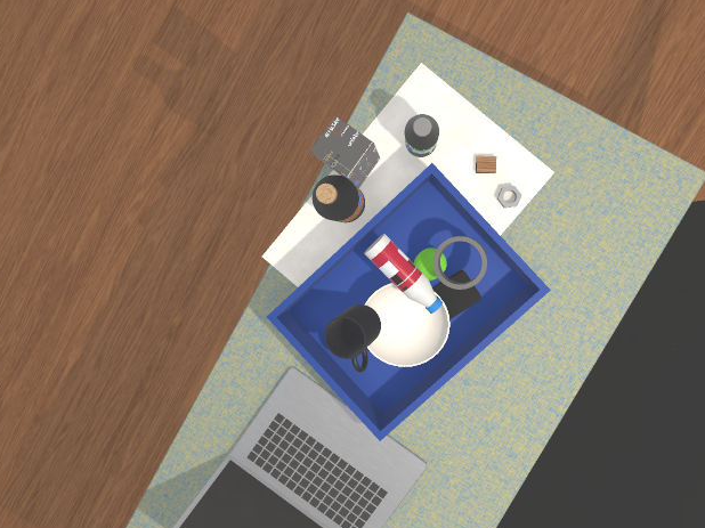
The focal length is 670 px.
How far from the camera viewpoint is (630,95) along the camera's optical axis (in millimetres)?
2087

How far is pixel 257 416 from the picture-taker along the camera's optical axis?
1.324m

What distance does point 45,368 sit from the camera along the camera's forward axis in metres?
2.292

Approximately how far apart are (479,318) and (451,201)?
0.231m

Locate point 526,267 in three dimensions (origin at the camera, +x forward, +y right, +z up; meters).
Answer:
(1.160, 0.299, -0.006)

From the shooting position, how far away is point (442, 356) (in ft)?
4.251

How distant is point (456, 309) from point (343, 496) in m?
0.428

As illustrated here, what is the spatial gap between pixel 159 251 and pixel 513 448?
4.593 feet

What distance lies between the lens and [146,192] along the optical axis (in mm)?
2234

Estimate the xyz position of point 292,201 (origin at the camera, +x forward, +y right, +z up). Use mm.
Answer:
(2193, -195, 204)

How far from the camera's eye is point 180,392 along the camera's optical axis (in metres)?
2.253

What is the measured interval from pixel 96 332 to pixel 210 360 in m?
0.404

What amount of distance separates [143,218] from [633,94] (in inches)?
63.70

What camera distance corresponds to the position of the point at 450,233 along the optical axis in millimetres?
1285

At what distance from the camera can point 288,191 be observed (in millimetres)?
2193

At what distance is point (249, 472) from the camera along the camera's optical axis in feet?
4.343

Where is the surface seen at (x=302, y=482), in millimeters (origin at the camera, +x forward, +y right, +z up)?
(1321, -98, -430)
